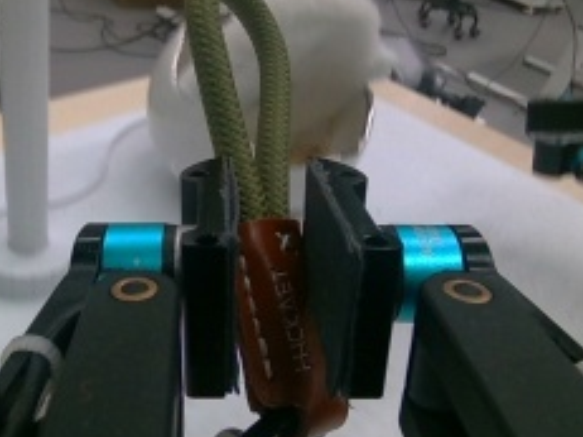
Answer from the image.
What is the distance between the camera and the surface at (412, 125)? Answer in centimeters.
Roughly 56.1cm

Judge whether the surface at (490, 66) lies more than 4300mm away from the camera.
Nope

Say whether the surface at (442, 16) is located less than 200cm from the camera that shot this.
Nope

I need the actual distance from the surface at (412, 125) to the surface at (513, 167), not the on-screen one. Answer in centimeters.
Roughly 10.0cm

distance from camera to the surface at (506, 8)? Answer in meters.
Roughly 4.189m

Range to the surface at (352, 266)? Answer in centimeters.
Roughly 8.2cm

